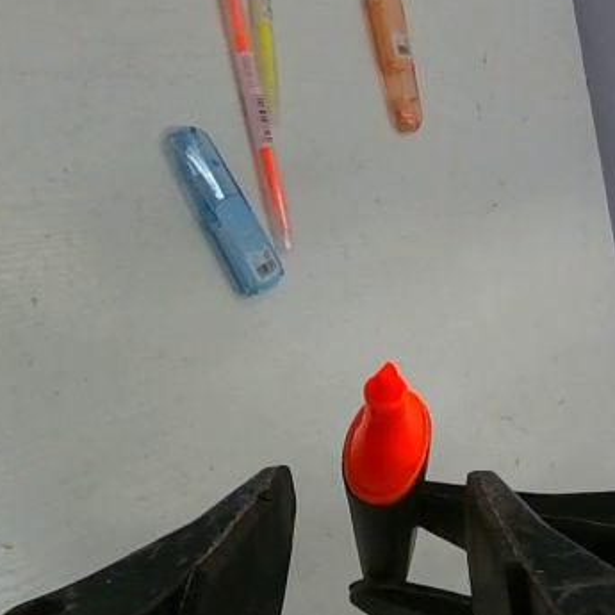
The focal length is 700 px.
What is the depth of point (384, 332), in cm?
43.7
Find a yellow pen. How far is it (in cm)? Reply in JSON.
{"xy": [270, 95], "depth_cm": 36.9}
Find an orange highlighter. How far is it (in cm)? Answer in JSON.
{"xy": [385, 8], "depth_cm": 42.9}
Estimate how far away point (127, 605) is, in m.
0.076
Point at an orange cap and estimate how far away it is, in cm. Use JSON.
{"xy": [389, 435], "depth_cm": 13.3}
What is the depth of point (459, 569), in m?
0.485
